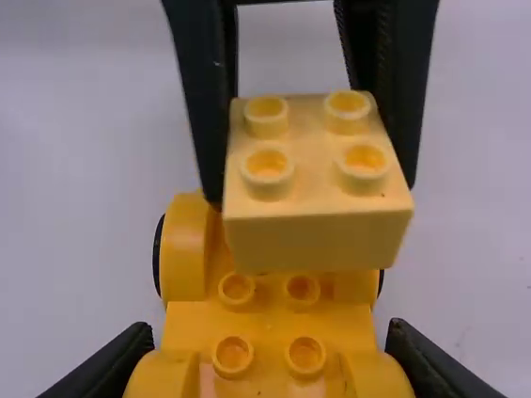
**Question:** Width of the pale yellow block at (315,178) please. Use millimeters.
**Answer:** 32 mm

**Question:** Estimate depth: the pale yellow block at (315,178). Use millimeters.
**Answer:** 66 mm

